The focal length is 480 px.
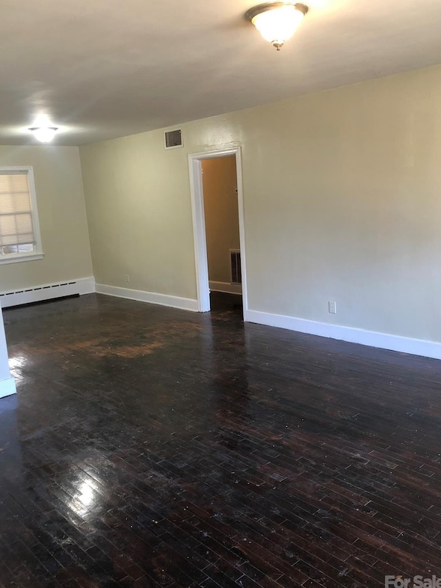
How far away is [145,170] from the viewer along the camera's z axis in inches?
273

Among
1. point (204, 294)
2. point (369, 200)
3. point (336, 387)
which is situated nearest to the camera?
point (336, 387)

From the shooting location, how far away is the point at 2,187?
7383 millimetres

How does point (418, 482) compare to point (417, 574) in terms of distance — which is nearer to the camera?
point (417, 574)

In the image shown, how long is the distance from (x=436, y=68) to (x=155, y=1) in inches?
102

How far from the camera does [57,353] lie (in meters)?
5.14

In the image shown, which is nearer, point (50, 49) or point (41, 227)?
point (50, 49)

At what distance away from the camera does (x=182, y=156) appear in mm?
6320

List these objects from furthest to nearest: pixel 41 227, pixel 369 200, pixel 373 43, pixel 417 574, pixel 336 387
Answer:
1. pixel 41 227
2. pixel 369 200
3. pixel 336 387
4. pixel 373 43
5. pixel 417 574

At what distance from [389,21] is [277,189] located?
259 cm

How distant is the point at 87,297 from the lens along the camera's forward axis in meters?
8.14

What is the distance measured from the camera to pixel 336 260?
4847 mm

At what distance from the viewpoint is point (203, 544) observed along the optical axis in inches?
85.5

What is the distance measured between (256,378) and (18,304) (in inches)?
200

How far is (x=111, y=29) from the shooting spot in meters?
2.60

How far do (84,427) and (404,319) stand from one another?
2945 mm

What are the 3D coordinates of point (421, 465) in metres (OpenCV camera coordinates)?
(1.14, 0.97, 2.68)

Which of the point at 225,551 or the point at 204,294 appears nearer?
the point at 225,551

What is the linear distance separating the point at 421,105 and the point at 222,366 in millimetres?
2810

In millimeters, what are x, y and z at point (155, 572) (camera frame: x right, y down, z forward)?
(-277, 1195, 2030)

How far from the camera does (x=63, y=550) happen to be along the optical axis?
220 centimetres

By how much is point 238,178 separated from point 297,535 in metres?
4.21

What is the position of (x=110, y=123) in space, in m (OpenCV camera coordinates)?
(-1.31, -2.04, 5.75)
